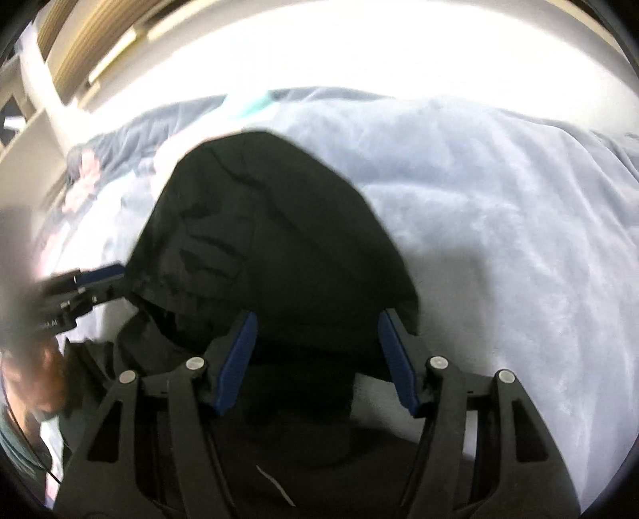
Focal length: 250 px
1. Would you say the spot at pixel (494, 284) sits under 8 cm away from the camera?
Nope
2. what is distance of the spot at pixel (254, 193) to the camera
The camera is 18.2 cm from the spot at pixel (254, 193).
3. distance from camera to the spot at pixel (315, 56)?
Somewhere near 33.0 cm.
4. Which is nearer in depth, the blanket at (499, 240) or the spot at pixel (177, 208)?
The blanket at (499, 240) is nearer.
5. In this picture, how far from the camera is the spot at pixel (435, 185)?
It's about 19.9 cm away.
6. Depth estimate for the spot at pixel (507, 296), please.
13.7 cm from the camera.
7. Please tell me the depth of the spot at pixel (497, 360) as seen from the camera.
I'd say 12.0 cm.
